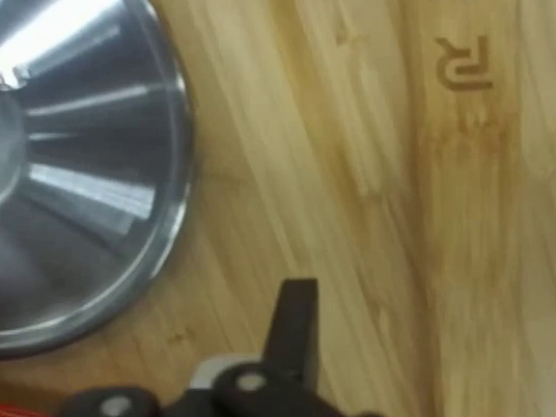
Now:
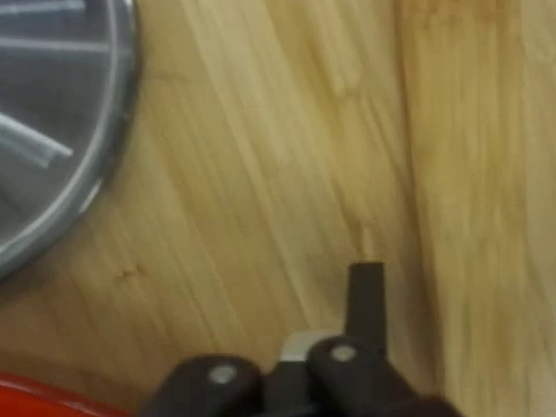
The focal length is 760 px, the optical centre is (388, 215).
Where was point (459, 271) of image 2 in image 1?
[459, 354]
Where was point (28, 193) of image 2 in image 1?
[101, 266]
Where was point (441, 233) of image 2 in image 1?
[445, 323]
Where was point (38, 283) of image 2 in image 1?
[105, 339]
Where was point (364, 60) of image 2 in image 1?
[386, 170]
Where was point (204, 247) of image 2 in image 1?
[245, 316]
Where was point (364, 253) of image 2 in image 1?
[380, 329]
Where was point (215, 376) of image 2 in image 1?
on the gripper
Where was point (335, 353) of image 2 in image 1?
on the gripper
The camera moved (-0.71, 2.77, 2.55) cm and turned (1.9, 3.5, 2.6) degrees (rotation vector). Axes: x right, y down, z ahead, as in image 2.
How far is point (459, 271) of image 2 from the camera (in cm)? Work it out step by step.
Same point in image 1: (459, 354)
Lens distortion: small
Without the rotation = (459, 354) rotated by (-1.9, -3.5, -2.6) degrees = (420, 377)
Shift in y = 377 - 271 = 106 px
Pixels from centre = 377 - 215 = 162 px
Depth = (focal length × move down - pixels from centre × move ahead) / shift = (760 × 2.77 - 162 × 2.55) / 106 = (2105.2 - 413.1) / 106 = 1692.1 / 106 = 16.0 cm
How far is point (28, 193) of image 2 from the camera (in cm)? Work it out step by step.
Same point in image 1: (101, 266)
Lens distortion: small
Without the rotation = (101, 266) rotated by (-1.9, -3.5, -2.6) degrees = (49, 307)
Shift in y = 307 - 193 = 114 px
Pixels from centre = 307 - 215 = 92 px
Depth = (focal length × move down - pixels from centre × move ahead) / shift = (760 × 2.77 - 92 × 2.55) / 114 = (2105.2 - 234.6) / 114 = 1870.6 / 114 = 16.4 cm
